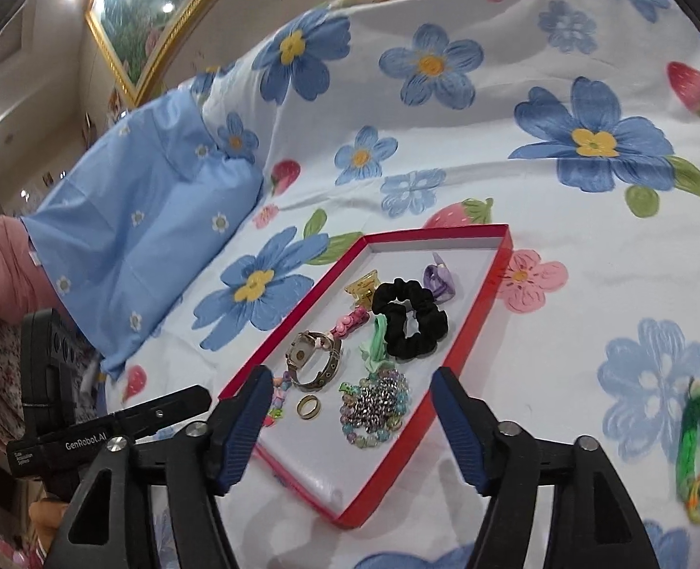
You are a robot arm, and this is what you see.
> Given the spot at (408, 396) and the spot at (537, 192), return the one closer to the camera.
A: the spot at (408, 396)
B: the spot at (537, 192)
A: the spot at (408, 396)
> Given the spot at (155, 341) and the spot at (575, 374), return the one closer to the camera.
A: the spot at (155, 341)
B: the spot at (575, 374)
B: the spot at (575, 374)
> Given the spot at (409, 533) and the spot at (472, 215), return the one closer to the camera.
A: the spot at (472, 215)
B: the spot at (409, 533)
B: the spot at (409, 533)
> Work out how far the spot at (392, 53) is from the camera's viewpoint.
A: 406 millimeters
B: 737 millimeters
C: 1337 millimeters
D: 224 millimeters
A: 406 millimeters
> How far do you reckon the spot at (408, 396) is from the spot at (472, 215)?
A: 149 millimeters
B: 374 millimeters
C: 236 millimeters
D: 591 millimeters
C: 236 millimeters
> Measure how far the spot at (537, 192) and the spot at (155, 341) are from each other.
A: 403 millimeters
B: 128 millimeters
C: 227 millimeters
D: 716 millimeters
D: 716 millimeters
